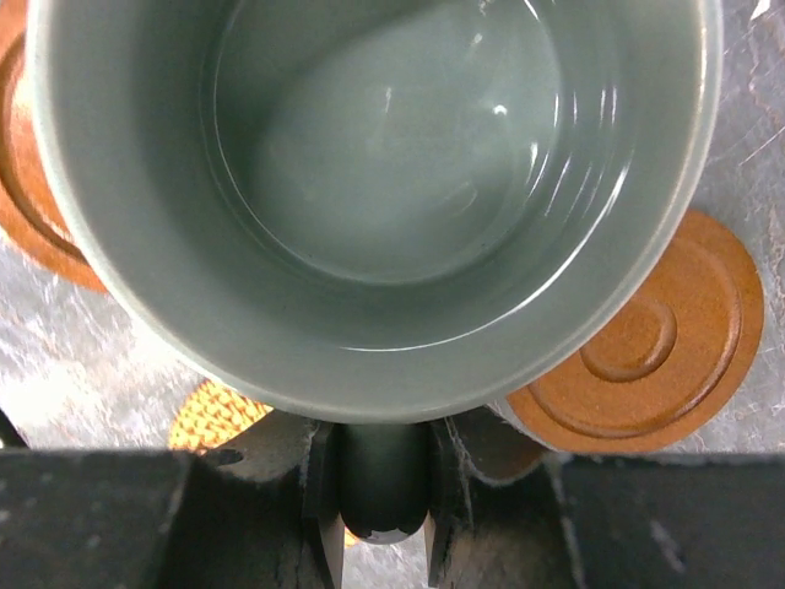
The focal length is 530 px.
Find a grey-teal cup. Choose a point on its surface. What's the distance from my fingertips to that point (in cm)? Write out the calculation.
Where the fingertips would meet: at (385, 356), depth ≈ 15.0 cm
Grey-teal cup: at (373, 183), depth ≈ 15.9 cm
Ahead = object depth - fingertip depth = 15.9 - 15.0 = 0.9 cm
Right of the fingertips ≈ -0.4 cm
Down from the fingertips ≈ -5.1 cm
Distance = sqrt(ahead^2 + right^2 + down^2) = sqrt(0.9^2 + (-0.4)^2 + (-5.1)^2) = 5.2 cm
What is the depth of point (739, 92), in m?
0.20
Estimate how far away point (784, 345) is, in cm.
22.8
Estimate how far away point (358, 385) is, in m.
0.09
